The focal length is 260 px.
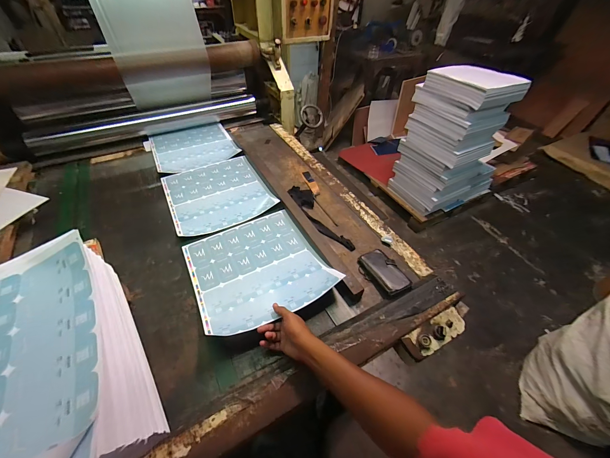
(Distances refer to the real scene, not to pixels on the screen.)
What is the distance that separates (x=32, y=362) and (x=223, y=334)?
11.96 inches

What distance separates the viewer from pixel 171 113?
1359 millimetres

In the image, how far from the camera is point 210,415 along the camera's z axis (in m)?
0.513

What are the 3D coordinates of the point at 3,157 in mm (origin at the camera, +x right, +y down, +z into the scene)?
(-1234, -293, 1056)

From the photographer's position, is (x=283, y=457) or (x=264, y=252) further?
(x=283, y=457)

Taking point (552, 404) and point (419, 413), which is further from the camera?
point (552, 404)

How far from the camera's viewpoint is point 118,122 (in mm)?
1281

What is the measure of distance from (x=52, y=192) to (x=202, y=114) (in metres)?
0.745

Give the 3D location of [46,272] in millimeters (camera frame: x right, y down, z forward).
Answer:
(-397, 67, 398)

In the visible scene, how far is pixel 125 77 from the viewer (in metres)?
1.062

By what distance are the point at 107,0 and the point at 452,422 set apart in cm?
219.2

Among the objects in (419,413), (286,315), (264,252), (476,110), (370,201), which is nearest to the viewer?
(419,413)

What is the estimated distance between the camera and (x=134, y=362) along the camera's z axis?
1.371 feet

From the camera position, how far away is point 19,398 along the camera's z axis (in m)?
0.297

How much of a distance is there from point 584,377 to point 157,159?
1.961 metres

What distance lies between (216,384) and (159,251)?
449 millimetres

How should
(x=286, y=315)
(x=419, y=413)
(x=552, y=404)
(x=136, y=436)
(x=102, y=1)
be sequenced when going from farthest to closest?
(x=552, y=404)
(x=102, y=1)
(x=286, y=315)
(x=419, y=413)
(x=136, y=436)

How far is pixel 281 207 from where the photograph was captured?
0.940 m

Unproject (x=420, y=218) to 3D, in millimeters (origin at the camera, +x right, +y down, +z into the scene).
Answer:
(856, -76, 1907)

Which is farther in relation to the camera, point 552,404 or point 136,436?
point 552,404

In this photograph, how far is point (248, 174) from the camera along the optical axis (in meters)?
1.086

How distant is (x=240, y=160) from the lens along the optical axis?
3.759ft

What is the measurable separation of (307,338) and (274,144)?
97.5 cm
